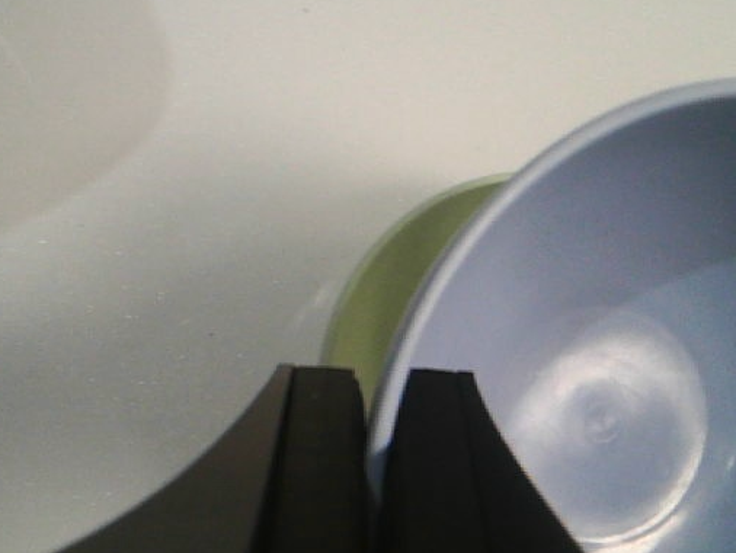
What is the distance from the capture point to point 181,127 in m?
0.263

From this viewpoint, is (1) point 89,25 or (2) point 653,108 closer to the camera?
(2) point 653,108

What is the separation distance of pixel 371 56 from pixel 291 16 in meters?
0.034

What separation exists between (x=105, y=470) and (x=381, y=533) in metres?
0.185

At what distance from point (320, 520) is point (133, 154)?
208 mm

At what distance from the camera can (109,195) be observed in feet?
0.843

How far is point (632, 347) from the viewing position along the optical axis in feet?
0.520

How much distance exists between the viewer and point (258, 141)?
0.267 m

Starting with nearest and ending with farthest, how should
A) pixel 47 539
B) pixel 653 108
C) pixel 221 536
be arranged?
pixel 221 536
pixel 653 108
pixel 47 539

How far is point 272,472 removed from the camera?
3.42 inches

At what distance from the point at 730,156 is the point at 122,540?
12.0cm

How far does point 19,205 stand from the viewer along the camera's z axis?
251 millimetres

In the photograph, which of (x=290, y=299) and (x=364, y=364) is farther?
(x=290, y=299)

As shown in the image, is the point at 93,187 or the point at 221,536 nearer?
the point at 221,536

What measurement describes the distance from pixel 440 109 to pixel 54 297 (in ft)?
0.519

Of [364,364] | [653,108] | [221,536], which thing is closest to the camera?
[221,536]

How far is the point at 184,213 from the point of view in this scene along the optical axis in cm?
26.0

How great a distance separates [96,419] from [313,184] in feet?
0.370

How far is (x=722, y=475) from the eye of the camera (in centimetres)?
16.2

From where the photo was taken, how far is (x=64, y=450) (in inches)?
9.68

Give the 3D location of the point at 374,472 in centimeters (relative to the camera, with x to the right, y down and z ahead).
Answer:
(0.1, 2.7, 10.0)

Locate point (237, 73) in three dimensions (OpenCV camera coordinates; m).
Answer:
(-0.049, -0.077, 0.269)

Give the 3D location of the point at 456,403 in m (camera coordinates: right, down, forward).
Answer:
(0.013, 0.019, 0.107)
